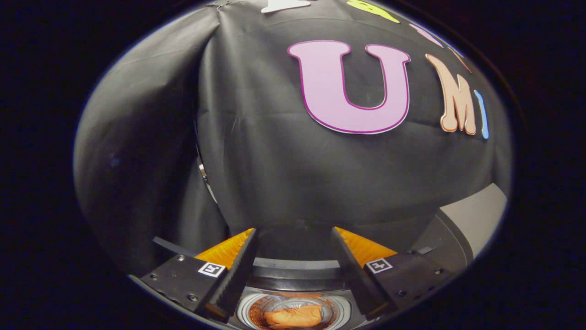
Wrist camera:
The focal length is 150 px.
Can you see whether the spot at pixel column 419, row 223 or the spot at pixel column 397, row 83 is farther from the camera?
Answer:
the spot at pixel column 419, row 223
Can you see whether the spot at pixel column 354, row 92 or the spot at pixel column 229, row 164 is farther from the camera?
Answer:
the spot at pixel column 229, row 164
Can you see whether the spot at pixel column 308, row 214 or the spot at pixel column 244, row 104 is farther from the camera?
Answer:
the spot at pixel column 308, row 214
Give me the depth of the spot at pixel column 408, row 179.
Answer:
30.2 cm
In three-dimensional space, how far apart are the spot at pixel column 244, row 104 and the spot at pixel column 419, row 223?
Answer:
61.2 cm
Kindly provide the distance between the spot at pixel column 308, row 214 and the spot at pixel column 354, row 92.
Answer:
34.1 cm
